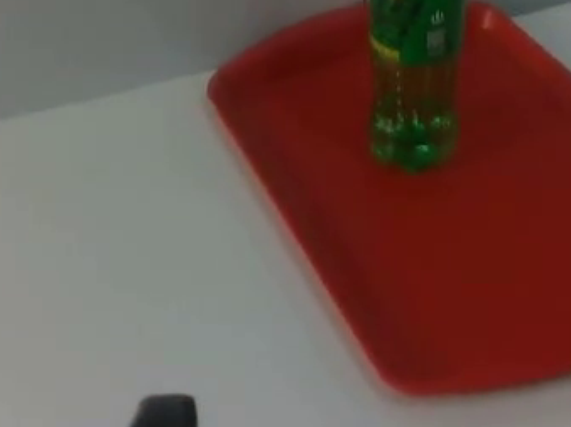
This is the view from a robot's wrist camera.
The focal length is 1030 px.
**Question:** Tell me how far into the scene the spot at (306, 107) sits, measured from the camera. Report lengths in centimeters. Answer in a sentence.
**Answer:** It's 79.5 cm away.

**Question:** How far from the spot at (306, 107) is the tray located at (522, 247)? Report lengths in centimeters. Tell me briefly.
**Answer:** ~20.7 cm

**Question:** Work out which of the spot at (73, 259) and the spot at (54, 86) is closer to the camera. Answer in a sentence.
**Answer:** I'd say the spot at (73, 259).

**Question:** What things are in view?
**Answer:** A green bottle, a red tray, a white surface and a dark object at the bottom edge are in view.

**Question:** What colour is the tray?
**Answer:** The tray is red.

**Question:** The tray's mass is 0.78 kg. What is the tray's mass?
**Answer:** 0.78 kg

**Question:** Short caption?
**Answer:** Bottle on a tray

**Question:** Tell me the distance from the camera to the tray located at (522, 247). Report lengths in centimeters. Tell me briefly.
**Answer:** About 67.7 cm.

